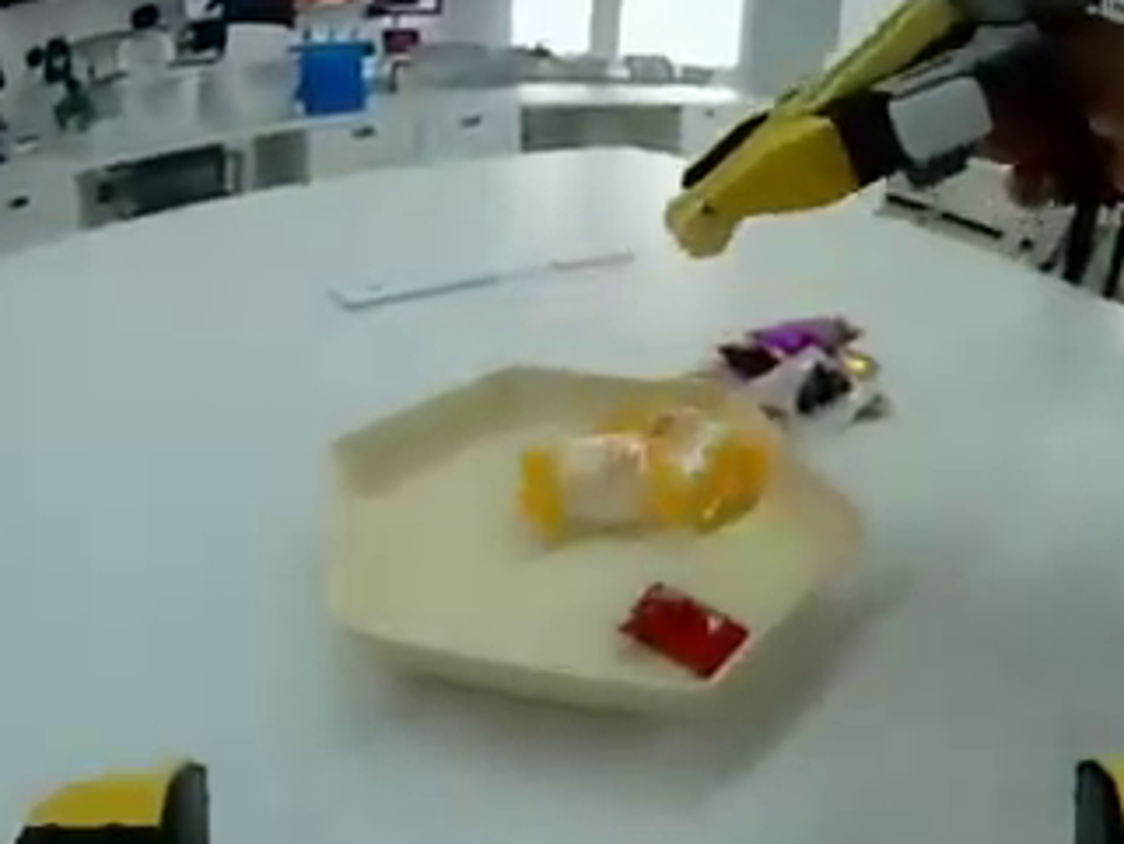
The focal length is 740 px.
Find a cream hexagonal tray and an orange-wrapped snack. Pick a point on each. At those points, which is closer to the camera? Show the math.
Cream hexagonal tray: pixel (439, 576), depth ~ 27.8 cm
Orange-wrapped snack: pixel (663, 464), depth ~ 32.0 cm
Compare the depths: 27.8 < 32.0
Answer: cream hexagonal tray
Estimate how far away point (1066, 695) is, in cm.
23.9
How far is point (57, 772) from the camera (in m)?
0.173
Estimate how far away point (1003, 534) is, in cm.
33.0
